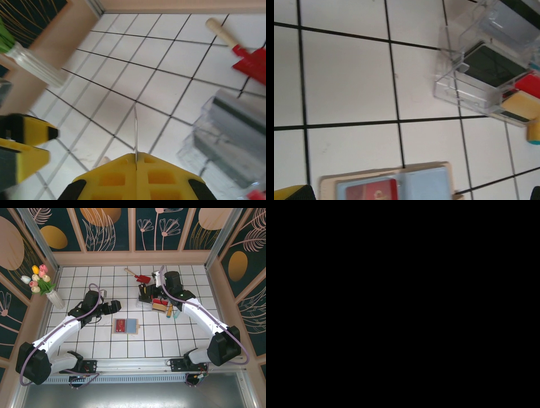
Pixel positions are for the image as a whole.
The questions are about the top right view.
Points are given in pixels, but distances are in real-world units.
Point (491,18) and point (449,184) sit about 202 mm from each other.
The distance between the lens and point (311,99) is 221 mm.
The distance from the camera to point (449,184) is 265 mm.
Of point (496,79) and point (536,144), the camera is farther from point (536,144).
Along the camera's viewing axis, point (535,119) is 369 mm out.
Point (539,9) has a depth from the camera of 259 mm.
In camera coordinates, point (491,18) has a depth of 257 mm.
Between point (536,144) and point (311,99), the distance is 380 mm.
